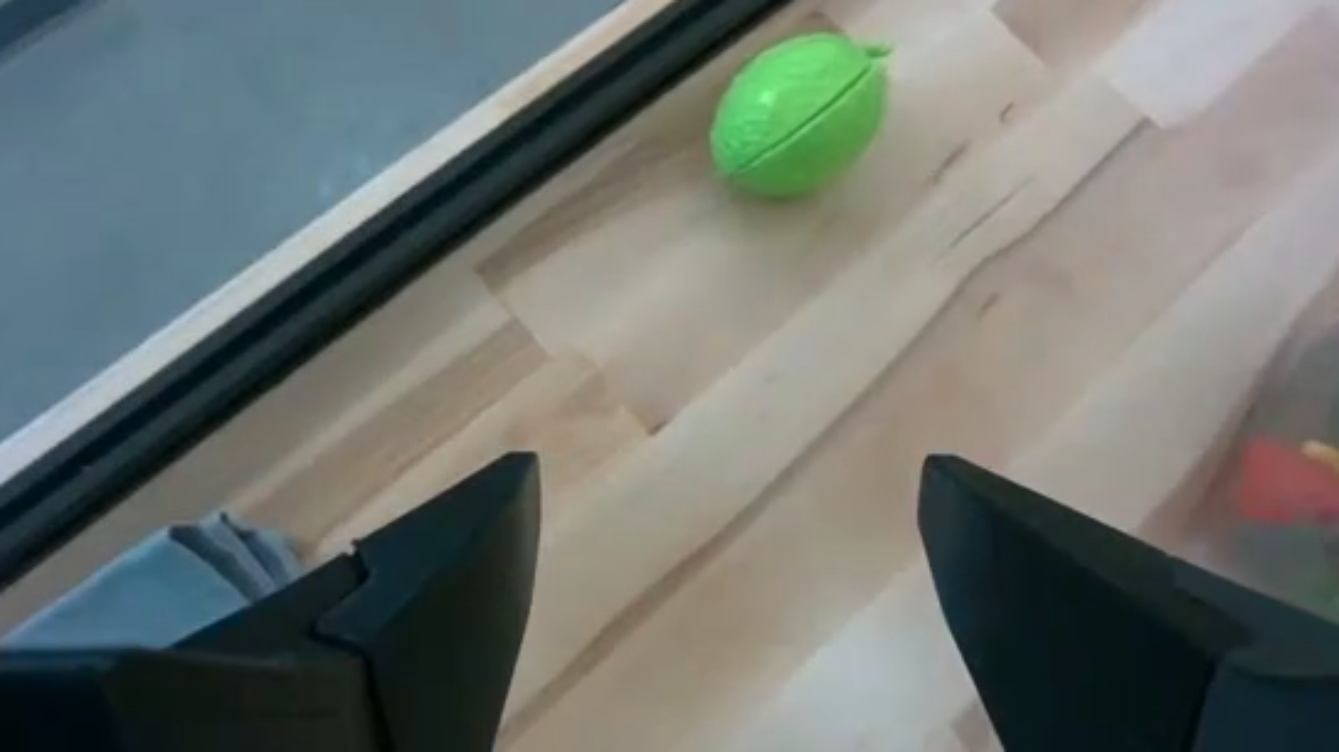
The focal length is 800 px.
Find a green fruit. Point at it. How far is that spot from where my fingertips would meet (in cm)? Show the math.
Where the fingertips would meet: at (734, 487), depth ≈ 11.0 cm
Green fruit: at (797, 117), depth ≈ 25.7 cm
Ahead = object depth - fingertip depth = 25.7 - 11.0 = 14.7 cm
Right of the fingertips ≈ 3.4 cm
Down from the fingertips ≈ -9.3 cm
Straight-line distance = sqrt(ahead^2 + right^2 + down^2) = sqrt(14.7^2 + 3.4^2 + (-9.3)^2) = 17.7 cm
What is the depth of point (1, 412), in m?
1.078
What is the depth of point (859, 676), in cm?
25.4
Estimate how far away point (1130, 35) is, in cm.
32.2
